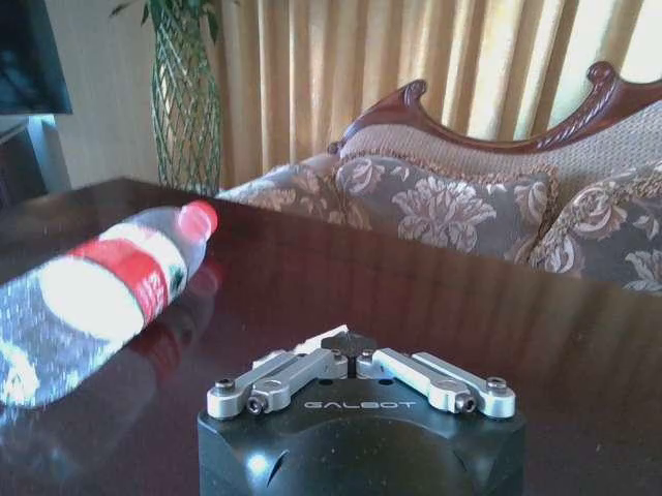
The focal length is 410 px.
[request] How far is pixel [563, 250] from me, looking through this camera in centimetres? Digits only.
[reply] 113.7
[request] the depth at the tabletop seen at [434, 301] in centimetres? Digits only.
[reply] 30.9
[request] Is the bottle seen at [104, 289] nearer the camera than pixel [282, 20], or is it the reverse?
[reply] bottle seen at [104, 289]
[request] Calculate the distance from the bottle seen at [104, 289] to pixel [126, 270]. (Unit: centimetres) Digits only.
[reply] 2.0
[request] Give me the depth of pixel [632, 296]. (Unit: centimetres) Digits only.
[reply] 32.0
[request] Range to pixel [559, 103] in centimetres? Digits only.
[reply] 172.8
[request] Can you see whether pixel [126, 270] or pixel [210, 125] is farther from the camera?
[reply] pixel [210, 125]
